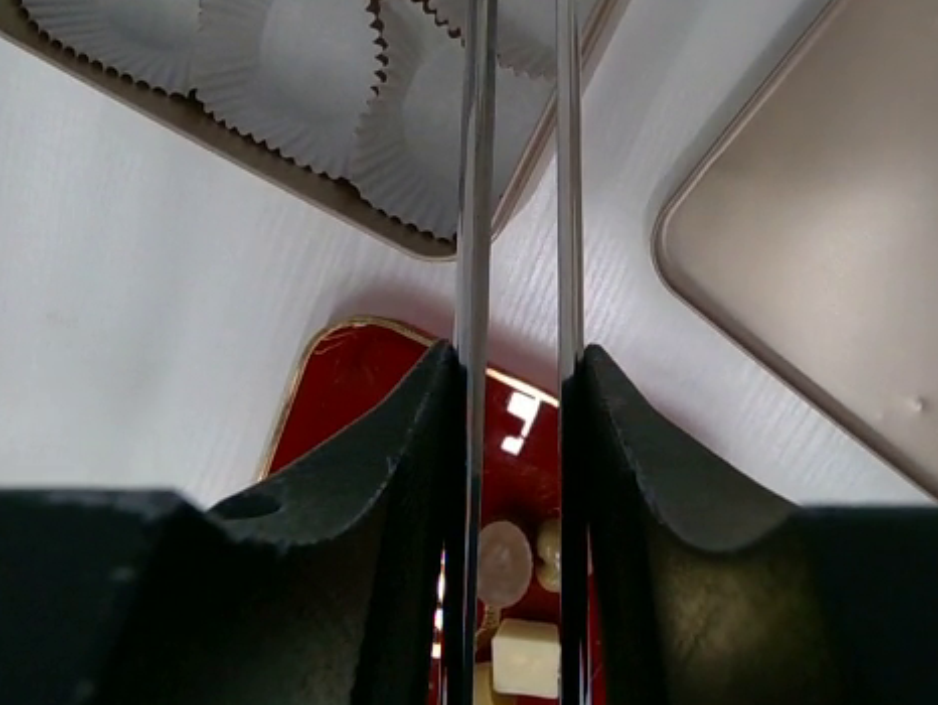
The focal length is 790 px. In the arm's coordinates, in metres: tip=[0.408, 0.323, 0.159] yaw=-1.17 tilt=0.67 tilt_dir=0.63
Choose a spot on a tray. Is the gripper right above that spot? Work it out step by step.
Tray: at (924, 222)
Where the gripper would land: (593, 230)
Offset right in the picture: about 0.111 m
Offset up in the picture: about 0.007 m
Picture right, in the arm's axes = (cos(yaw), sin(yaw)) = (cos(-1.17), sin(-1.17)) = (0.390, -0.921)
Picture up, in the arm's axes = (-sin(yaw), cos(yaw)) = (0.921, 0.390)
Move = offset right * picture right + offset up * picture up = 0.111 * (0.390, -0.921) + 0.007 * (0.921, 0.390) = (0.050, -0.100) m
Target = tip + move = (0.408, 0.323) + (0.050, -0.100) = (0.458, 0.223) m
Distance to move = sqrt(0.050^2 + (-0.100)^2) = 0.112 m
Lined up (within 0.02 m)? 0.112 >= 0.02, so no
